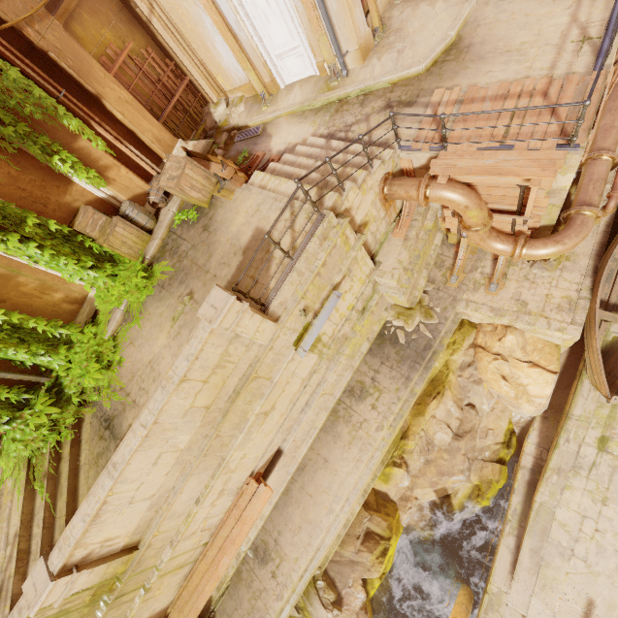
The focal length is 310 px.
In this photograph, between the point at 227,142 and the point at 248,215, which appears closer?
the point at 248,215

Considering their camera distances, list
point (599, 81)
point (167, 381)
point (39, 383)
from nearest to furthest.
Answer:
point (167, 381)
point (599, 81)
point (39, 383)

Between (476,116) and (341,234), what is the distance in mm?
4000

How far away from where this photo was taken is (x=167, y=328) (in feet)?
24.0

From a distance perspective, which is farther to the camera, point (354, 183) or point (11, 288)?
point (11, 288)

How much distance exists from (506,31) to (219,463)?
11911mm

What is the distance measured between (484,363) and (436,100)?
279 inches

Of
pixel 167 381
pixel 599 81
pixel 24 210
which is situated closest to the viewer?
pixel 167 381

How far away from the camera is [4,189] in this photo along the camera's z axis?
6631mm

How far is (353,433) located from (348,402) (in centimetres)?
88

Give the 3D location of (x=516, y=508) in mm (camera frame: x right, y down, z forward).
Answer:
(5898, 5686, 8849)

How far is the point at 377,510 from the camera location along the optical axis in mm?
9982

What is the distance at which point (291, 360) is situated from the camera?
7.31 metres

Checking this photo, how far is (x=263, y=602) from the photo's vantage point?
8672 millimetres

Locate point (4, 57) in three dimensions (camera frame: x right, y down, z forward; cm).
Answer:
(-605, -499, 614)

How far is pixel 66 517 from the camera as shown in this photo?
21.4 ft

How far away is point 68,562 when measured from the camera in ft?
16.5

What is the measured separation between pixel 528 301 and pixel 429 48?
275 inches

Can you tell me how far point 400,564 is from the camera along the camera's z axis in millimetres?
10385

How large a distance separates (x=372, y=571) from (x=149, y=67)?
54.2 feet

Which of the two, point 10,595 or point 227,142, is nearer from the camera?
point 10,595

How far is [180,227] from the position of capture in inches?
330

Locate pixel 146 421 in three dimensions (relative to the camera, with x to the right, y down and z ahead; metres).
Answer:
(-2.65, 1.83, 5.04)
